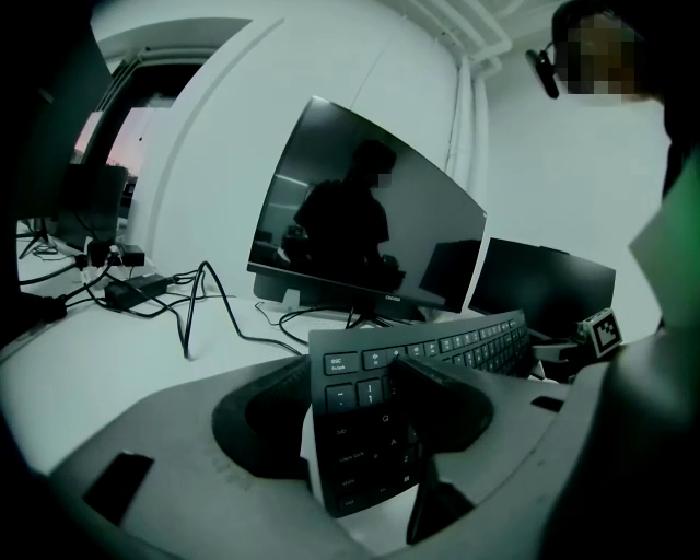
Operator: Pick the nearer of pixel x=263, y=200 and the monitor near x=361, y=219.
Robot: the monitor near x=361, y=219
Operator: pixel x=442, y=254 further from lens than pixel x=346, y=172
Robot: yep
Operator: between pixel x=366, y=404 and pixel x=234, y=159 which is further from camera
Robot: pixel x=234, y=159
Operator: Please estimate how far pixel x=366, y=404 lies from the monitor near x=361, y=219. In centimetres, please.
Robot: approx. 29.4 centimeters
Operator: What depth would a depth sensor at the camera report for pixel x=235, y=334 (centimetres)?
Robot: approx. 23.0 centimeters
